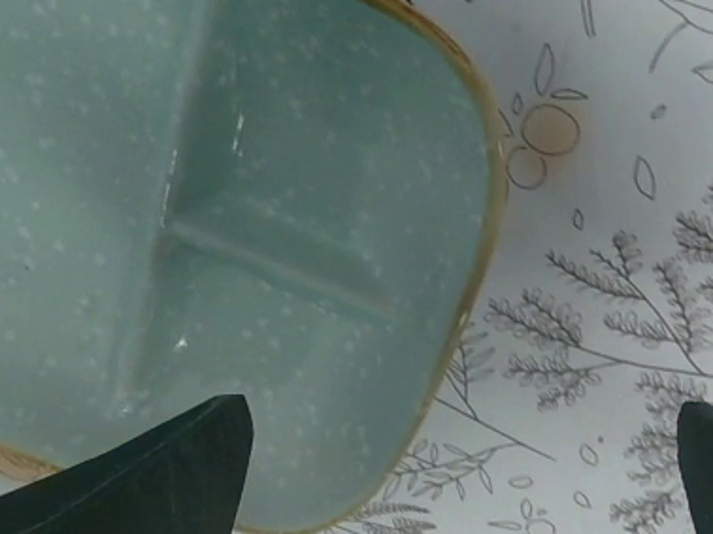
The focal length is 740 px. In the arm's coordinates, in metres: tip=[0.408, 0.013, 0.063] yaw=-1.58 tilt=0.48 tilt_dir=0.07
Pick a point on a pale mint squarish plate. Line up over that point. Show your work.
Pale mint squarish plate: pixel (191, 166)
Going straight down, the gripper lands at: (469, 335)
Error right in the picture ~ -0.061 m
Error up in the picture ~ 0.044 m
Picture right, in the arm's axes = (cos(yaw), sin(yaw)) = (cos(-1.58), sin(-1.58)) = (-0.009, -1.000)
Picture up, in the arm's axes = (-sin(yaw), cos(yaw)) = (1.000, -0.009)
Move = error right * picture right + error up * picture up = -0.061 * (-0.009, -1.000) + 0.044 * (1.000, -0.009) = (0.045, 0.061) m
Target = tip + move = (0.408, 0.013) + (0.045, 0.061) = (0.453, 0.074) m
Length of the move = sqrt(0.045**2 + 0.061**2) = 0.076 m
Lined up to begin with (within 0.02 m)? 0.076 >= 0.02, so no
